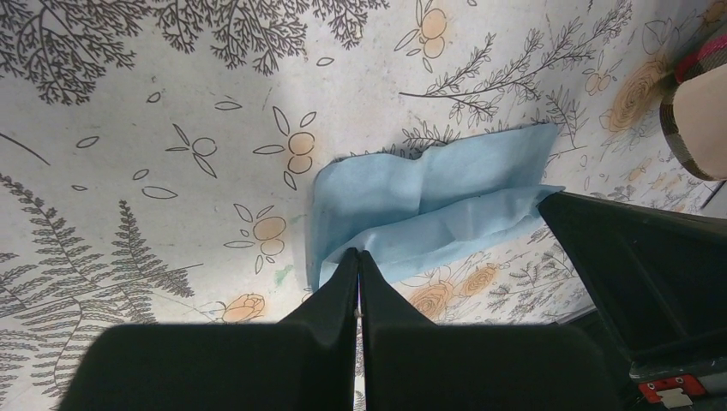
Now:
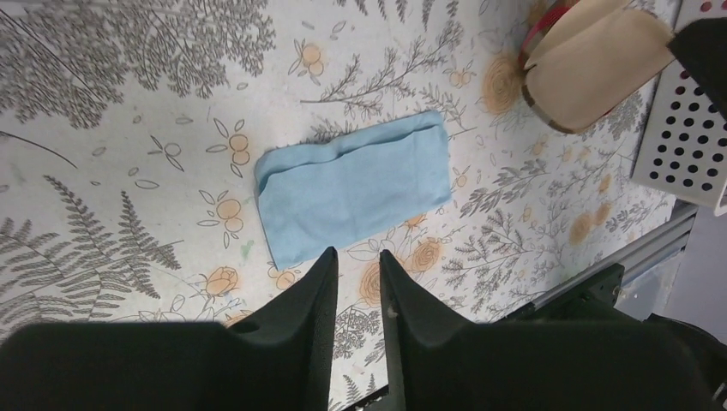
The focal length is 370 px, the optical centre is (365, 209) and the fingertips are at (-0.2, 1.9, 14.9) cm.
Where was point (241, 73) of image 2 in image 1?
[328, 40]
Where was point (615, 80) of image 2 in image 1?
out of view
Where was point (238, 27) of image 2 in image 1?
out of view
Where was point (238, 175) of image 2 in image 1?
[291, 187]
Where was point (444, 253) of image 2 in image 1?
[497, 279]
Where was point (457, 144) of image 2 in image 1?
[559, 164]
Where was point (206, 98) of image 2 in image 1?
[267, 73]
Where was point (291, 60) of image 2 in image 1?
[404, 29]
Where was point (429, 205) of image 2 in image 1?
[505, 233]
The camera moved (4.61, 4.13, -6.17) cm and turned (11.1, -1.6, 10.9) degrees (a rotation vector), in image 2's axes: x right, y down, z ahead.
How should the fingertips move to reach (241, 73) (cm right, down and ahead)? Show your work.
Same point in image 1: (328, 40)
Lens distortion: small
With the camera's turn undone = (328, 40) rotated by (-11.1, 1.6, -10.9) degrees = (318, 129)
Shift in x = 318 − 241 = 77 px
Pixels from centre = 318 − 365 = -47 px
Depth = (focal length × move right − pixels from centre × move ahead) / shift = (370 × 4.61 − (-47) × (-6.17)) / 77 = (1705.7 − 289.99) / 77 = 1415.71 / 77 = 18.4 cm
Right of the camera = (x − centre x) × depth / focal length = (241 − 365) × 18.4 / 370 = -6.2 cm
Down from the camera = (y − centre y) × depth / focal length = (73 − 209) × 18.4 / 370 = -6.8 cm
From the fingertips = (right, down, depth) − fingertips = (-6.2, -6.8, 18.4) − (-0.2, 1.9, 14.9) = (-6.0, -8.7, 3.5) cm
Between the fingers? no
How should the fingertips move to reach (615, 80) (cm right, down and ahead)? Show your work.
Same point in image 1: out of view, so can't triangulate
Depth ≈ 28.2 cm
Right of the camera ≈ 19.4 cm
Down from the camera ≈ -10.0 cm
From the fingertips = (right, down, depth) − fingertips = (19.4, -10.0, 28.2) − (-0.2, 1.9, 14.9) = (19.6, -11.9, 13.3) cm
Between the fingers? no
